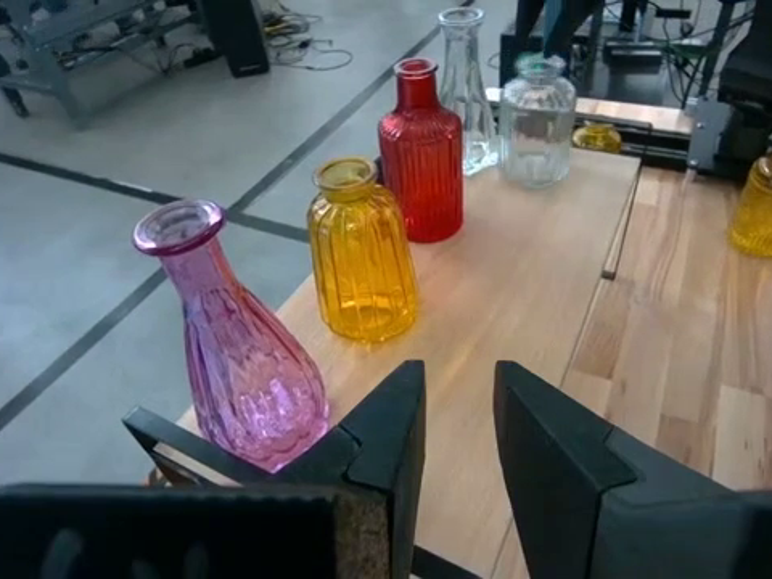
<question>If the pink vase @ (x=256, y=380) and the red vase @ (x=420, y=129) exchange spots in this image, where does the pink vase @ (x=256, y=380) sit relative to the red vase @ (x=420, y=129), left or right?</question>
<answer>right</answer>
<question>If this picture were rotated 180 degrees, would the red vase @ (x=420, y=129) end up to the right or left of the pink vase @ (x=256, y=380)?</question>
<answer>left</answer>
